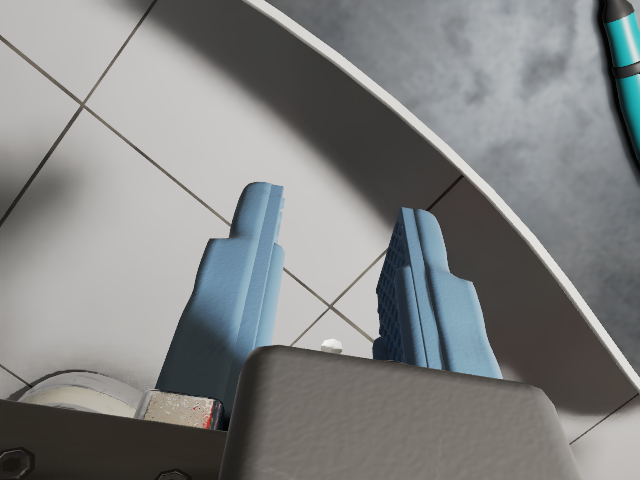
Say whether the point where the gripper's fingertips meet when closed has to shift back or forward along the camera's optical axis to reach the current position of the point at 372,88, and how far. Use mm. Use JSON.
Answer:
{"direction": "forward", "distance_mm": 104}

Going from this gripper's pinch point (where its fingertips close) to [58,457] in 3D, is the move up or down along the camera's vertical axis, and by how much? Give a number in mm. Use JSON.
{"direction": "down", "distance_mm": 25}

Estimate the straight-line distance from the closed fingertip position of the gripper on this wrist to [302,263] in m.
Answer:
0.404

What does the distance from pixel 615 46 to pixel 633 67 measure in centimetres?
1.2

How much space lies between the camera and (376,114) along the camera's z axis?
0.506 m

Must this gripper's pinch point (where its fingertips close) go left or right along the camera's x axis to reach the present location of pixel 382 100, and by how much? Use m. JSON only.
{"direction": "right", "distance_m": 0.025}

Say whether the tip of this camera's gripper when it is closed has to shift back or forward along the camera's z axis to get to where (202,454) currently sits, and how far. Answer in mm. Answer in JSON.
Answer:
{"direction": "back", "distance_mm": 89}

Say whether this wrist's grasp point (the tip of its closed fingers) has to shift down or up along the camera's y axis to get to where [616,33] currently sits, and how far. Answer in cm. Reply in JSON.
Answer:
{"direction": "up", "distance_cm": 8.5}

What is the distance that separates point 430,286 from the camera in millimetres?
122

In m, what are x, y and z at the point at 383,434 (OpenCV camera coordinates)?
(0.005, 0.017, 0.049)

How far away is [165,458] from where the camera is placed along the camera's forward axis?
6.8 cm

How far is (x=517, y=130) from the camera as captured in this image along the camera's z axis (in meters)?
0.265

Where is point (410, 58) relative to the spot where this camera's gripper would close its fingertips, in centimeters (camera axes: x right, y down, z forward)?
(3.7, -8.1, 9.9)

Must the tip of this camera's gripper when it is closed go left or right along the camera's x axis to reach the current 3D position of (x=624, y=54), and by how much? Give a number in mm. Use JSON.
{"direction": "right", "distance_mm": 124}

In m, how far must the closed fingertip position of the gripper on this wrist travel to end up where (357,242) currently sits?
0.393

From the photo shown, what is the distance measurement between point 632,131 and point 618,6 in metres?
0.054

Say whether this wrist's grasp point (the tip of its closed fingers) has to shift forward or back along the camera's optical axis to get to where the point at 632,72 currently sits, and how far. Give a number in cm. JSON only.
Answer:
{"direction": "forward", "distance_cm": 8.2}

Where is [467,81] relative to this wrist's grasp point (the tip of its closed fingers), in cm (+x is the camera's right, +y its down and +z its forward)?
(6.3, -7.1, 10.1)

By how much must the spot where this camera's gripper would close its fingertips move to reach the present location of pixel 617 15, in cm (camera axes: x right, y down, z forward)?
(11.8, -9.1, 7.6)
